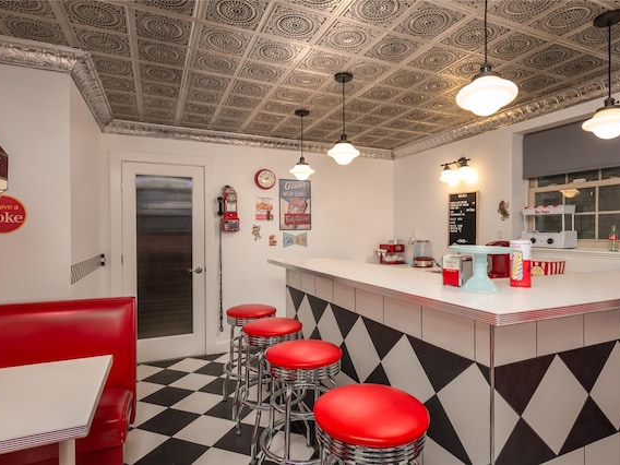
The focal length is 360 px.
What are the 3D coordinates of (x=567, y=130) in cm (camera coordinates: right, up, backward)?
(224, 89, -309)

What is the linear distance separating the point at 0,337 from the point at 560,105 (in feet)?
13.9

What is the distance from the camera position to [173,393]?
10.2 ft

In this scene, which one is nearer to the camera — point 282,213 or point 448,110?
point 448,110

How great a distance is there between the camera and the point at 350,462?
3.78ft

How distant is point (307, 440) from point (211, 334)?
7.16ft

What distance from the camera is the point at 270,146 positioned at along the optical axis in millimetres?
4462

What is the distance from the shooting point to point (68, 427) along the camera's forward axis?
108 centimetres

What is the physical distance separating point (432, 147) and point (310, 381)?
3.56 m

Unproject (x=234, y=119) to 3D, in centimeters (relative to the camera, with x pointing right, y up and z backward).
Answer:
(-78, 117, -378)

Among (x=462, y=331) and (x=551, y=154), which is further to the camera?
(x=551, y=154)

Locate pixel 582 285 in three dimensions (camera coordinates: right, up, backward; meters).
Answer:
(1.32, -0.26, -1.71)

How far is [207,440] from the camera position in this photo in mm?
2395

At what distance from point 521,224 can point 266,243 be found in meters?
2.77

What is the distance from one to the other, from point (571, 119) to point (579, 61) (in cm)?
68

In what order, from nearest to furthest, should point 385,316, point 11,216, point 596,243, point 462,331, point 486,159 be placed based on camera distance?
point 462,331, point 385,316, point 11,216, point 596,243, point 486,159

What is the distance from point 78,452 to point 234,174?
3.08m

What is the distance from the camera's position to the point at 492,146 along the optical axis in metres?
3.68

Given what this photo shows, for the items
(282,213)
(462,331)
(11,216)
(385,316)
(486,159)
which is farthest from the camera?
(282,213)

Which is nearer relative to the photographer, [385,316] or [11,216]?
[385,316]

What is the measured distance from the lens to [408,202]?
4898 millimetres

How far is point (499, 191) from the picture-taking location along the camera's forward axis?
3602 millimetres

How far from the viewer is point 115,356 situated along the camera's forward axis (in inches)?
83.8
